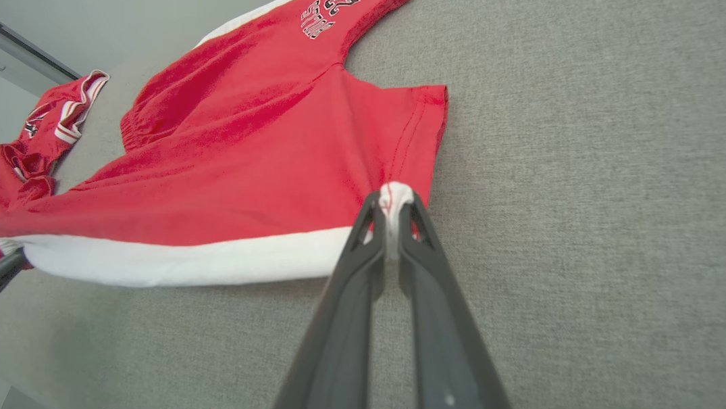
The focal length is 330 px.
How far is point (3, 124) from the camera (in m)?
0.79
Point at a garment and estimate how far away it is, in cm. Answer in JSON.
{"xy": [250, 148], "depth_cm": 25.0}
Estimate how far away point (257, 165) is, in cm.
22.9
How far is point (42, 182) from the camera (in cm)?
41.3
